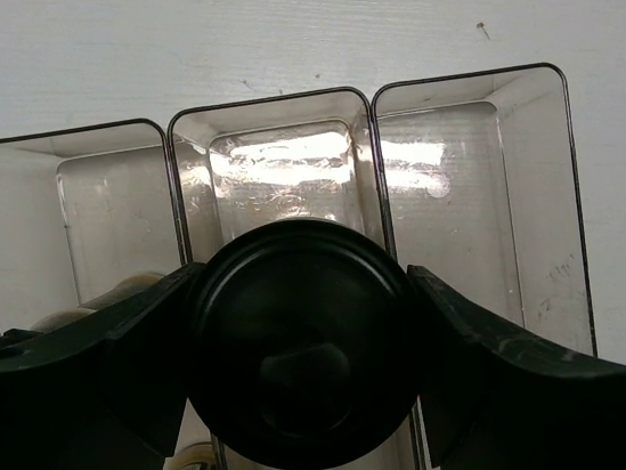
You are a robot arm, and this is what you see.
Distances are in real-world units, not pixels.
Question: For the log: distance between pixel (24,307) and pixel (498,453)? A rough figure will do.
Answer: 9 inches

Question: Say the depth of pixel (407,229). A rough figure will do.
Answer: 9 inches

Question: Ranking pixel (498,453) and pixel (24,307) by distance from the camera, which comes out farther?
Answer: Pixel (24,307)

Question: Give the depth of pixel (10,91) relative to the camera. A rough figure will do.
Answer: 9 inches

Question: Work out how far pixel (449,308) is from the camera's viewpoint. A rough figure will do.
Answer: 4 inches

